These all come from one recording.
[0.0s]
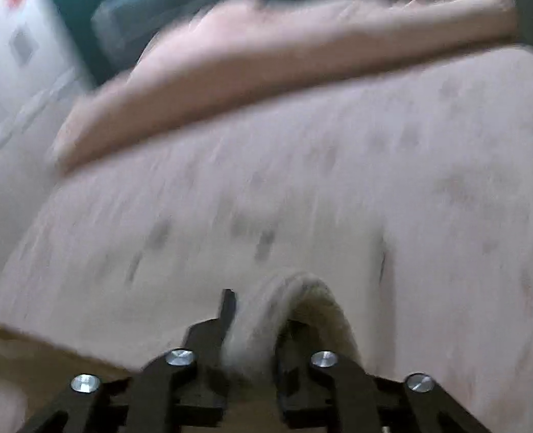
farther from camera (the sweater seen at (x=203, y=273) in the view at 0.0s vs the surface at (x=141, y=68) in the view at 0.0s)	surface at (x=141, y=68) in the view at 0.0s
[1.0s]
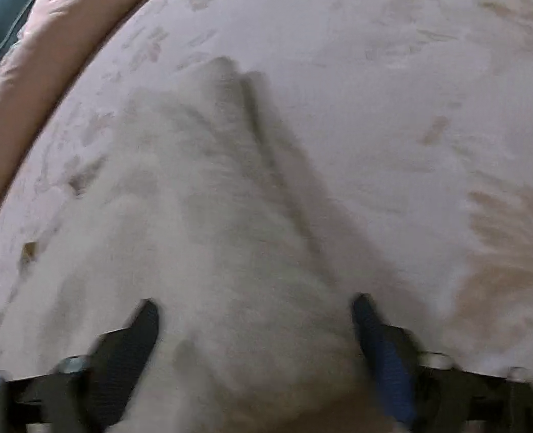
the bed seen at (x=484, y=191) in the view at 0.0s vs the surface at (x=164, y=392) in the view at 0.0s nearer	surface at (x=164, y=392) in the view at 0.0s
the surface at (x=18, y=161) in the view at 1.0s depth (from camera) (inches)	26.0
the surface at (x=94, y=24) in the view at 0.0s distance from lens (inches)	59.7
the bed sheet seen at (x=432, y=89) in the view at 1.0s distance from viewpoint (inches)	5.2
